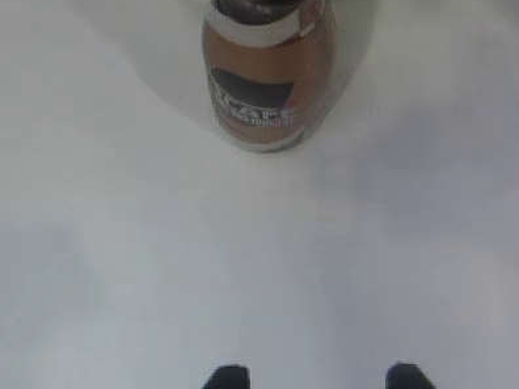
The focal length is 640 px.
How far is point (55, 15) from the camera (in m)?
0.350
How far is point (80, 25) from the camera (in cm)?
35.0
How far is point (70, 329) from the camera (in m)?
0.323
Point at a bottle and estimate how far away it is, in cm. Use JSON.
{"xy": [270, 28], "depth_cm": 23.0}
